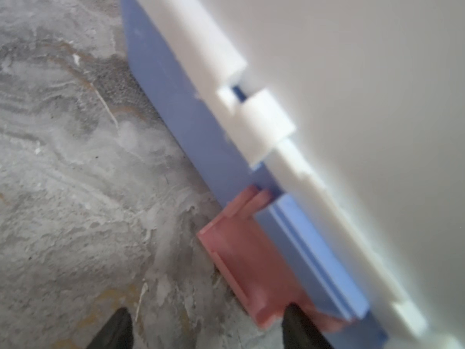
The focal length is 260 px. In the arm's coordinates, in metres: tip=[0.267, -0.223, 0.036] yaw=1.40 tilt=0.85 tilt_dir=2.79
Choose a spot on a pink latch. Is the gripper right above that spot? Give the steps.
Pink latch: pixel (249, 270)
Going straight down, the gripper lands at: (193, 312)
Offset right in the image ≈ 0.019 m
Offset up in the image ≈ 0.017 m
Image right, in the arm's axes = (cos(yaw), sin(yaw)) = (cos(1.40), sin(1.40)) = (0.170, 0.985)
Image up, in the arm's axes = (-sin(yaw), cos(yaw)) = (-0.985, 0.170)
Move = offset right × image right + offset up × image up = 0.019 × (0.170, 0.985) + 0.017 × (-0.985, 0.170) = (-0.014, 0.022) m
Target = tip + move = (0.267, -0.223) + (-0.014, 0.022) = (0.253, -0.201) m
Distance to move = √((-0.014)² + 0.022²) = 0.026 m
Lined up (within 0.02 m)? 0.026 ≥ 0.02, so no
